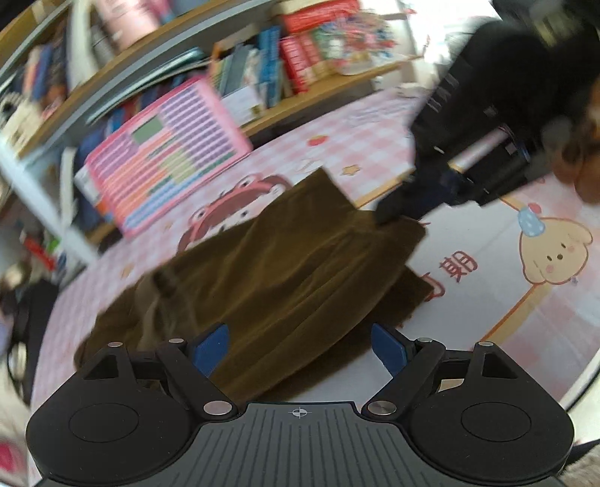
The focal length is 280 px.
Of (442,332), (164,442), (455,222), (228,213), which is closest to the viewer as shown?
(164,442)

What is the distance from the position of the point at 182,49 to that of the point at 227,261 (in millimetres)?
555

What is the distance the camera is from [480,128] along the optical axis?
108mm

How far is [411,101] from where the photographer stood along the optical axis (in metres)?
0.447

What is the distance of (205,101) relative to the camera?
47.9cm

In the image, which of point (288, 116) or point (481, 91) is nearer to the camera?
point (481, 91)

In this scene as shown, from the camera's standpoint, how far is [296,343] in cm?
18.2

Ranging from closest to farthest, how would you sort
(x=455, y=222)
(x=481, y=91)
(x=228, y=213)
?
(x=481, y=91) < (x=455, y=222) < (x=228, y=213)

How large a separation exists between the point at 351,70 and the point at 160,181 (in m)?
0.498

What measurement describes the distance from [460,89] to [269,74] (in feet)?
1.866

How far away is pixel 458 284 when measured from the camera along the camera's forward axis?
0.646 feet

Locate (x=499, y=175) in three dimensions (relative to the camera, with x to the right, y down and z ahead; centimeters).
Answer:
(12.3, -5.1, 13.6)

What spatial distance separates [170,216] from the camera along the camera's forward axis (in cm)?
48.7

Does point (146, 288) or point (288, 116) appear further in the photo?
point (288, 116)

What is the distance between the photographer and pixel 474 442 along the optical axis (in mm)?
41

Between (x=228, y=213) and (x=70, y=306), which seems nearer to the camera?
(x=228, y=213)

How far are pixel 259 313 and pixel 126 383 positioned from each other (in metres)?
0.175

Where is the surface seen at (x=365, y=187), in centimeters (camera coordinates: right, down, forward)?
(7.7, -8.5, 32.0)

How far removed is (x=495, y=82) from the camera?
3.33 inches

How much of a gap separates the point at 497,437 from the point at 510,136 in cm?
15.5

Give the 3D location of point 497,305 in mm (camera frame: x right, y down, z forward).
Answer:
(148, 35, 171)

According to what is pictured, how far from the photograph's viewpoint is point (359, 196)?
0.313 metres

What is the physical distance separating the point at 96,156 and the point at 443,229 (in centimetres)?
62.8
